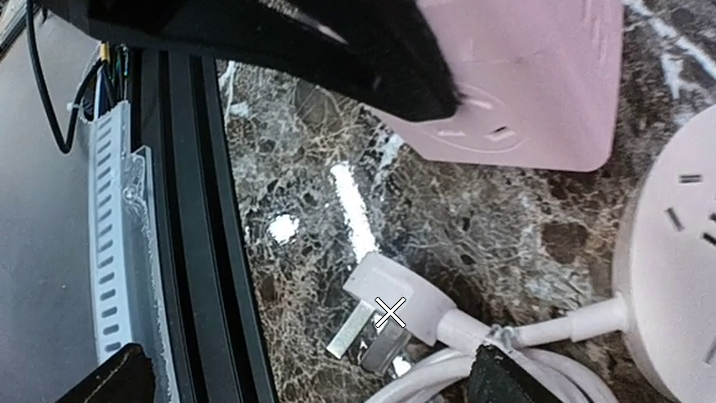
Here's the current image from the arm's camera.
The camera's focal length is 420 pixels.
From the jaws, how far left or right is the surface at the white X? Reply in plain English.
To line the gripper up with the surface at the white X, it needs to move 2.3 cm right.
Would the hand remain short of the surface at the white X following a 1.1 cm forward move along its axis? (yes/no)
Yes.
